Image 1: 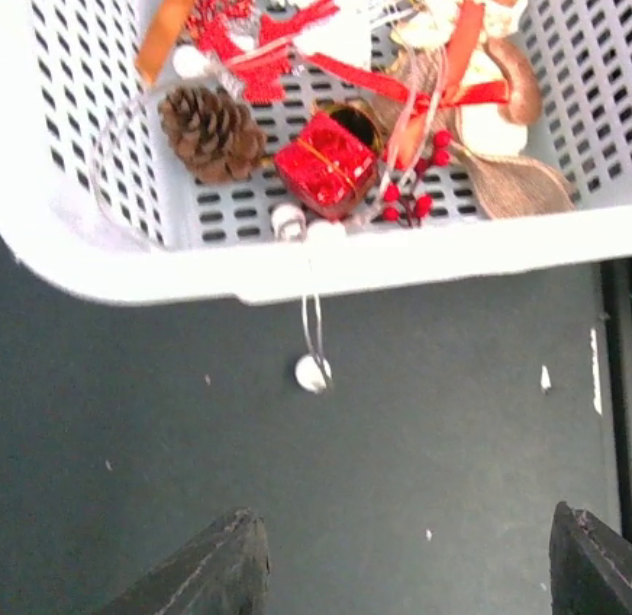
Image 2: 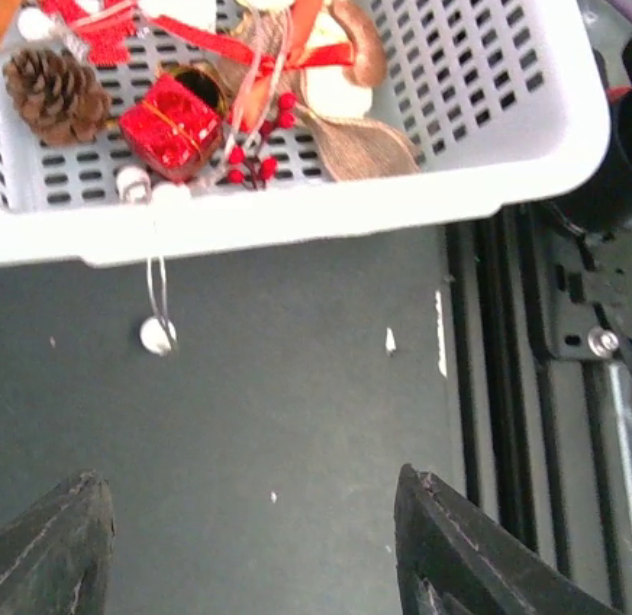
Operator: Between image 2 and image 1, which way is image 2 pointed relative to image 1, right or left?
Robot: Right.
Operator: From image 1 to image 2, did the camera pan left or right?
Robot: Right.
